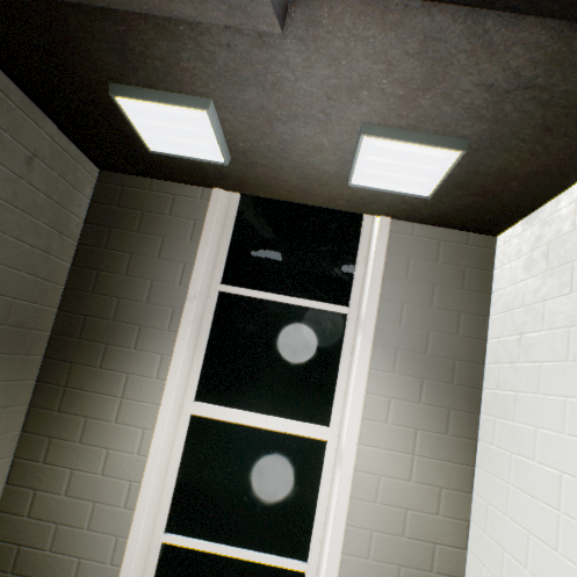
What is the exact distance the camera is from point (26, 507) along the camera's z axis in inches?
94.0

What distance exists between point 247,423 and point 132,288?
4.15 ft

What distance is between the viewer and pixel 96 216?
9.23 feet

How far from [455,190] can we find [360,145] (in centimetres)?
73

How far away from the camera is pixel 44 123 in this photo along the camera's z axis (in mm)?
2298

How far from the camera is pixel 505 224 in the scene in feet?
8.15

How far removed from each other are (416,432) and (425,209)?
58.6 inches

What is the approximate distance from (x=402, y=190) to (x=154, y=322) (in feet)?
6.10

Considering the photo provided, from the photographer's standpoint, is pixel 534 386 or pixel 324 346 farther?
pixel 324 346

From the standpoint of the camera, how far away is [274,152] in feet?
7.21

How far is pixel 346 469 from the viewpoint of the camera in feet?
7.72

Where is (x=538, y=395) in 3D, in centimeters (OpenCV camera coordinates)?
(130, 56, 188)

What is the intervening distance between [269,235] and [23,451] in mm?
2253

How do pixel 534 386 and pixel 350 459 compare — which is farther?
pixel 350 459

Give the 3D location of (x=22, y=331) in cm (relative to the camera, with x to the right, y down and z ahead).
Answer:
(-168, 28, 237)

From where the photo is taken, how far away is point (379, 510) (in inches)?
91.2

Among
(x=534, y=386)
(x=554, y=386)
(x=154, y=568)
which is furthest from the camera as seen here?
(x=154, y=568)

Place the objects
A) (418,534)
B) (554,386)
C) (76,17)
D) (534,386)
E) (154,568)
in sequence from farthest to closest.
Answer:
(154,568) → (418,534) → (534,386) → (554,386) → (76,17)

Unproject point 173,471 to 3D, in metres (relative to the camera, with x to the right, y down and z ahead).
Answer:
(-0.80, 1.28, 2.55)

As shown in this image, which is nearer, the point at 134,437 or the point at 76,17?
the point at 76,17

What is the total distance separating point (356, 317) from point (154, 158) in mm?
1786

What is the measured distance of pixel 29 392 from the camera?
8.26 feet

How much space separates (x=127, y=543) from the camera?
230 cm
